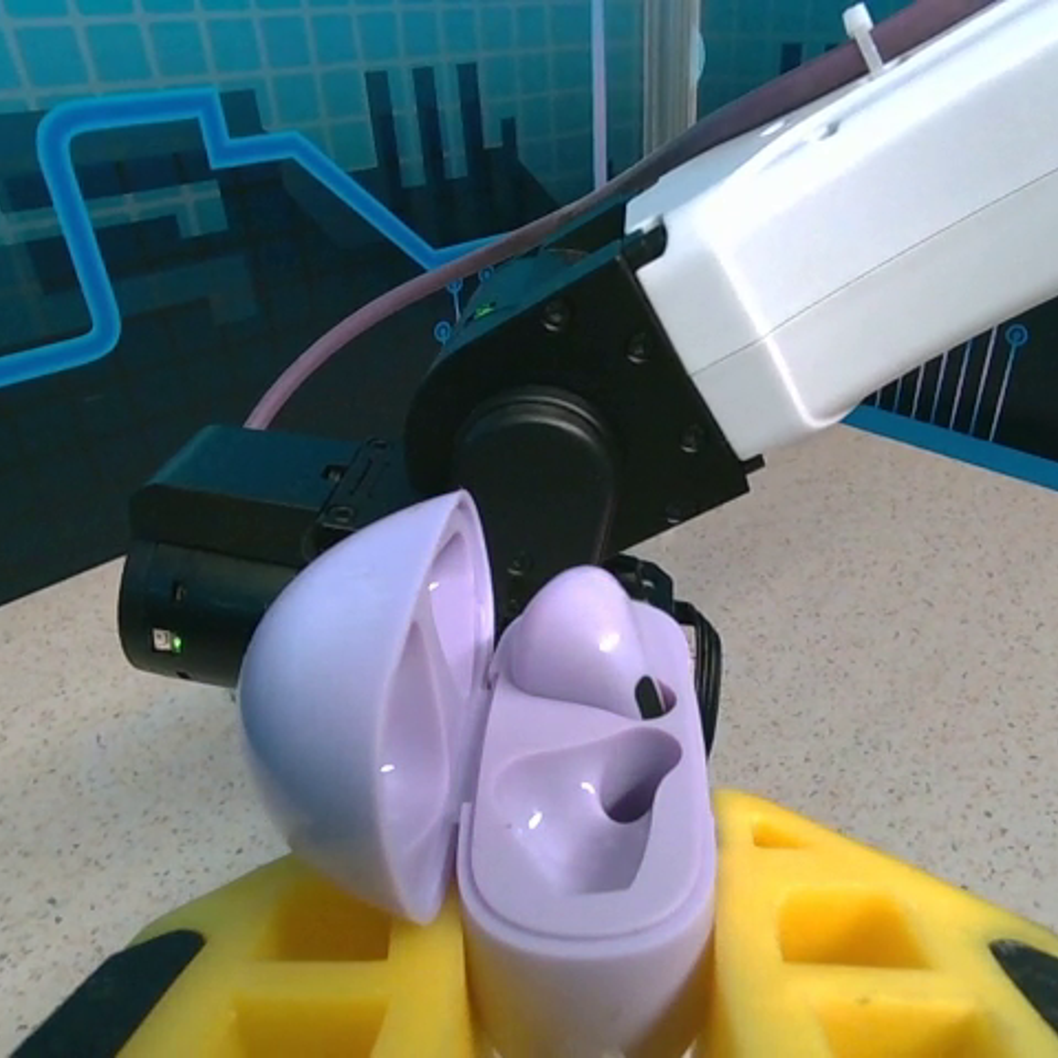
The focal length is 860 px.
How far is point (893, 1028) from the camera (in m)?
0.054
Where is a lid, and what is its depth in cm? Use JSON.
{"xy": [364, 671], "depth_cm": 6.0}
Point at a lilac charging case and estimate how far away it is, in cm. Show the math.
Location: (428, 761)
Opposite edges: (310, 567), (707, 955)
Apparent size = √((707 - 310)² + (955 - 567)²) = 555 px
Real size ≈ 4.2 cm
Depth = focal length · real size / apparent size = 860 · 4.2 / 555 = 6.5 cm
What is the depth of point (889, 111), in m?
0.154
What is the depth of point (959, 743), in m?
0.443
